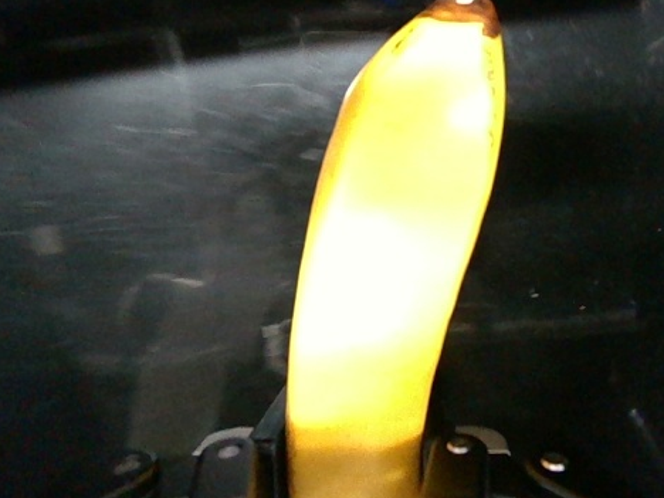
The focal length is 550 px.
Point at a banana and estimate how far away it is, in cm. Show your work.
Position in the image: (396, 247)
Opposite edges: (306, 240), (461, 278)
Apparent size = sqrt((461 - 306)**2 + (278 - 240)**2) = 160 px
True size ~ 3.2 cm
Distance from the camera = focal length * true size / apparent size = 550 * 3.2 / 160 = 11.0 cm
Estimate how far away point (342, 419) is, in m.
0.11
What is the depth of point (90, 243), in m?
0.18
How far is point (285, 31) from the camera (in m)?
0.16
